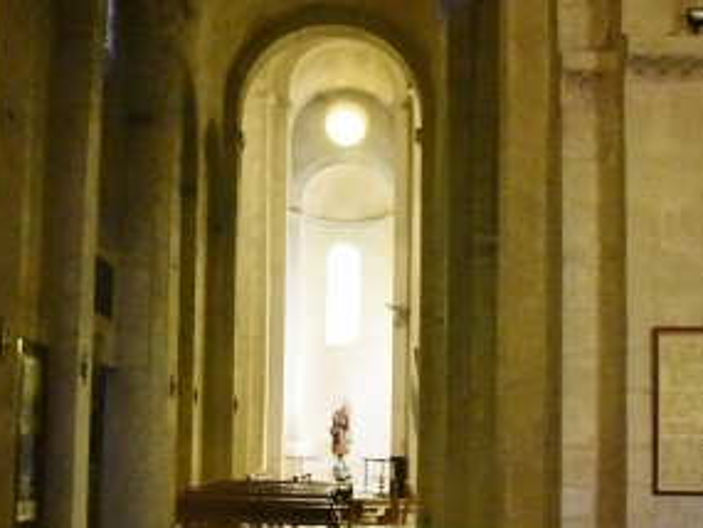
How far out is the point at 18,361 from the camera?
874 cm

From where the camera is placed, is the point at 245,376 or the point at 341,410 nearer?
the point at 245,376

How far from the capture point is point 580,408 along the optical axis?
6.62 m

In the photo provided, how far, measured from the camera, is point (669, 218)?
21.5 ft

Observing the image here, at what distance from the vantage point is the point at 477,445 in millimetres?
13316

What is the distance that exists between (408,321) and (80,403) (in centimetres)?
1523

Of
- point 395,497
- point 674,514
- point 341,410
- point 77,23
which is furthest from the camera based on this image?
point 341,410

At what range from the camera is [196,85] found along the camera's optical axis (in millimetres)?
17021

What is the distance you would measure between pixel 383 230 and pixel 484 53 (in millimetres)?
20757

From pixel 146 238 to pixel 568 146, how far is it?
8083 mm

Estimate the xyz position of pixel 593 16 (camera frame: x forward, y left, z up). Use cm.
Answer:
(703, -143, 147)

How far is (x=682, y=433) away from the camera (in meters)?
6.36

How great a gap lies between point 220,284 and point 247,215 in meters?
5.17

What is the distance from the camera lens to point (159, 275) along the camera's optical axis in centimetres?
1400

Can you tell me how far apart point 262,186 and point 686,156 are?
775 inches

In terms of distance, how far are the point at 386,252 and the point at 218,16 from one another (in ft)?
56.2

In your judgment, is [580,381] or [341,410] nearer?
[580,381]

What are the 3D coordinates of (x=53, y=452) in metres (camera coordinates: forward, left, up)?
(10.66, 2.84, -1.79)

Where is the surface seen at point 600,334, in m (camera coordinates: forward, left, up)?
(6.69, -1.43, -0.41)

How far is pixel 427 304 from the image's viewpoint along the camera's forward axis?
1813cm

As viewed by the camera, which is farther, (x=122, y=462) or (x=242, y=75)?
(x=242, y=75)

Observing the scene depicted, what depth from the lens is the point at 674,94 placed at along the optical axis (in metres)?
6.65

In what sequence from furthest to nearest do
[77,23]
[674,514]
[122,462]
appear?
[122,462] → [77,23] → [674,514]
